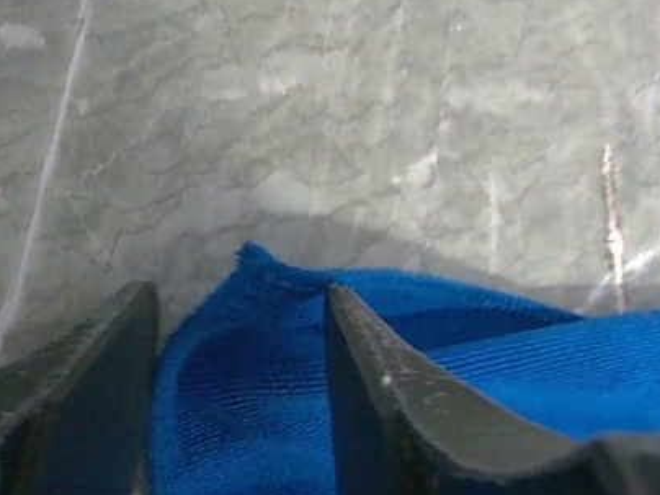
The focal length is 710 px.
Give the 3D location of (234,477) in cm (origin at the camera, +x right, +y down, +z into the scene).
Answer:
(-2.2, 5.2, 15.9)

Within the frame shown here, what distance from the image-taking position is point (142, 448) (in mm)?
150

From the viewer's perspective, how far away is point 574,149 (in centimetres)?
22.5

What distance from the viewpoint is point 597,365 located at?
8.17 inches

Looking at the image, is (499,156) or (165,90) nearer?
(165,90)

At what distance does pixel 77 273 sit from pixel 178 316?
2.4 cm

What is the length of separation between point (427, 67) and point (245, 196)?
67 mm

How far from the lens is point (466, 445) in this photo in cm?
7.4

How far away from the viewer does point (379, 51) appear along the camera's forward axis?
0.186m

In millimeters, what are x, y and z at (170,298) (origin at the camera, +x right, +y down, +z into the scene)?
(-36, 11, 155)

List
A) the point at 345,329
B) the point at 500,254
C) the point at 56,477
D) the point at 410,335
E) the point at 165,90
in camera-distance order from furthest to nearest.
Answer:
the point at 500,254
the point at 410,335
the point at 165,90
the point at 345,329
the point at 56,477

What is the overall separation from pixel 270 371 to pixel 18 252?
62 millimetres

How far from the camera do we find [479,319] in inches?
7.58

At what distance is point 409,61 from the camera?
0.629ft

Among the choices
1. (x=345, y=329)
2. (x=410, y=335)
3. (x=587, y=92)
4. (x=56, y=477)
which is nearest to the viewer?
(x=56, y=477)

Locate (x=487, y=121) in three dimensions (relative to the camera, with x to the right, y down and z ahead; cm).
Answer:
(4.5, -3.6, 20.6)

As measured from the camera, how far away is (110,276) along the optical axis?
148mm

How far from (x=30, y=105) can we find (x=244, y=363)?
0.073 m

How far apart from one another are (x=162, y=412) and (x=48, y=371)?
57mm

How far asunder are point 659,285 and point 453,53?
11.1 cm

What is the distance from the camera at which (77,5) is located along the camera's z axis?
0.475 feet

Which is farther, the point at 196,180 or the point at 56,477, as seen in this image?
the point at 196,180

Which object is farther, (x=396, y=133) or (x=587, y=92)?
(x=587, y=92)
